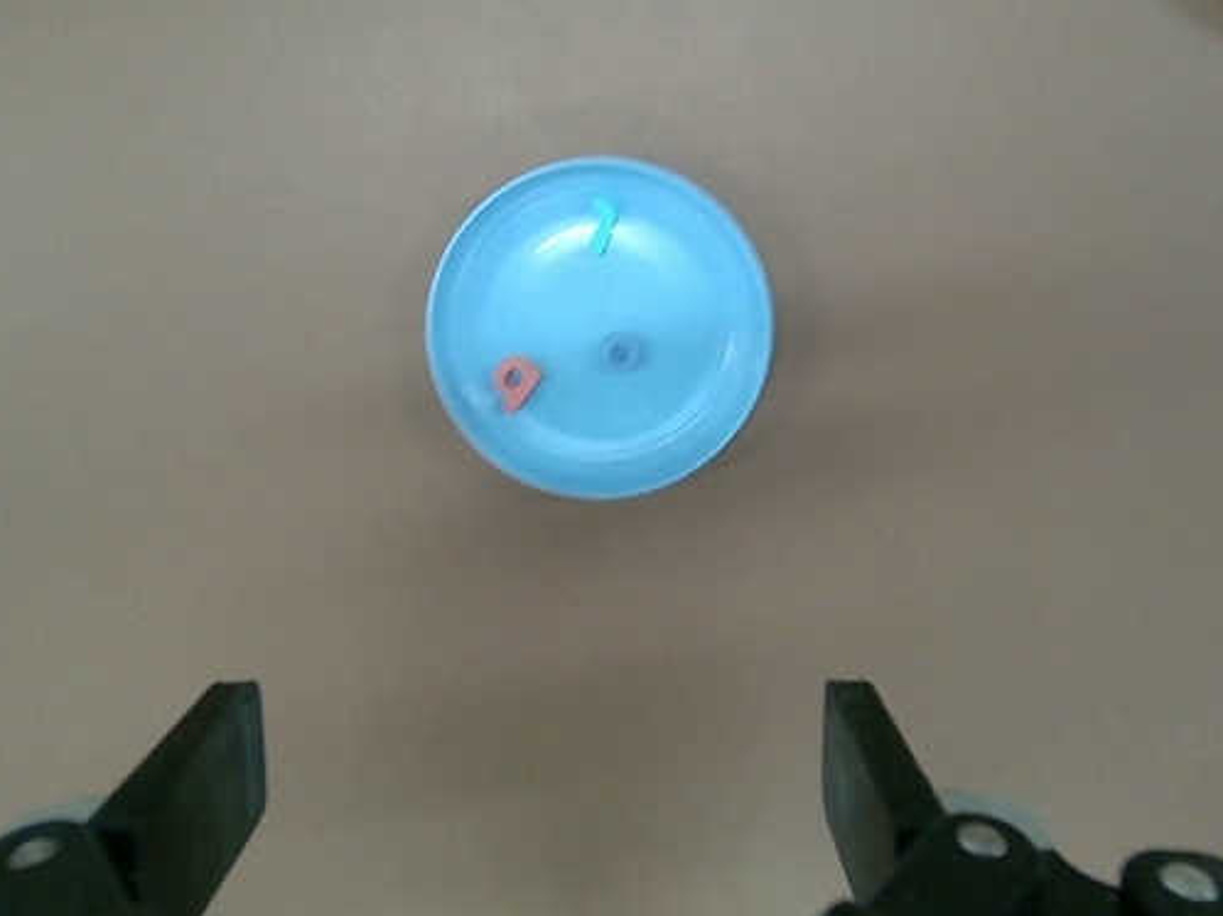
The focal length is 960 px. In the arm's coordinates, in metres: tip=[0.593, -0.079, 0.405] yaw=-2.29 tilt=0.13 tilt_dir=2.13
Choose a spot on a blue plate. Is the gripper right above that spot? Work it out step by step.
Blue plate: pixel (602, 308)
Spot straight below the gripper: (615, 303)
Gap right in the image: about -0.008 m
Gap up in the image: about -0.003 m
Image right, in the arm's axes = (cos(yaw), sin(yaw)) = (cos(-2.29), sin(-2.29)) = (-0.659, -0.752)
Image up, in the arm's axes = (-sin(yaw), cos(yaw)) = (0.752, -0.659)
Move = gap right * image right + gap up * image up = -0.008 * (-0.659, -0.752) + (-0.003) * (0.752, -0.659) = (0.003, 0.008) m
Target = tip + move = (0.593, -0.079) + (0.003, 0.008) = (0.596, -0.071) m
Distance to move = sqrt(0.003^2 + 0.008^2) = 0.009 m
Lined up (within 0.02 m)? 0.009 < 0.02, so yes
